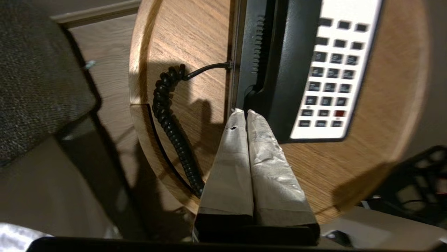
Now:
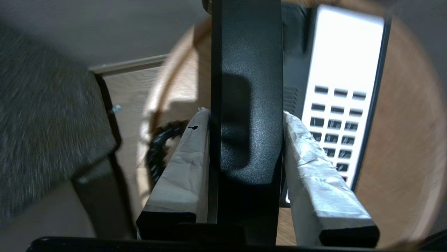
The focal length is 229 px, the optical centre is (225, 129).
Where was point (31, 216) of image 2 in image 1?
[21, 169]
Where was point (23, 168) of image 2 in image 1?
[0, 118]
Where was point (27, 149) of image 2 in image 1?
[0, 98]
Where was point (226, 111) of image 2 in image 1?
moved
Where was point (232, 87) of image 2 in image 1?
moved
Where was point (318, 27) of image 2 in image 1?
out of view
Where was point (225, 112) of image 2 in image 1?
moved
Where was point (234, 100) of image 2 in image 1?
moved
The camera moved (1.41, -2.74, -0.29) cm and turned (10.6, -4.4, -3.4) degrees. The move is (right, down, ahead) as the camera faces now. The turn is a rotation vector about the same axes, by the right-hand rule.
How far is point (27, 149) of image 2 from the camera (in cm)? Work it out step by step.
Match in image 1: (0, 98)
Lens distortion: small
With the camera's turn undone = (0, 98) rotated by (-10.6, 4.4, 3.4) degrees = (35, 129)
Shift in y = 129 − 149 = -20 px
Pixels from centre = 129 − 129 = 0 px
Depth = (focal length × move down − pixels from centre × move ahead) / shift = (229 × (-2.74) − 0 × (-0.29)) / (-20) = (-627.46 − 0) / (-20) = -627.46 / (-20) = 31.4 cm
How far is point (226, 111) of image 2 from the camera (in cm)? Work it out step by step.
Match in image 1: it moved, so can't triangulate
Depth by eye ≈ 9.1 cm
